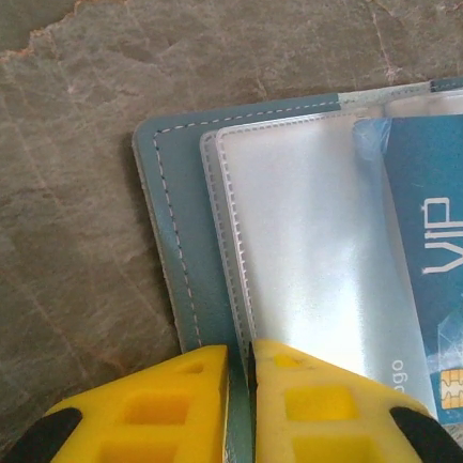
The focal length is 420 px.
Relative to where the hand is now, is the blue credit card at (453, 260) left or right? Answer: right
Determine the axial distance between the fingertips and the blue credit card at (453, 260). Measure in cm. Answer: 2.6 cm
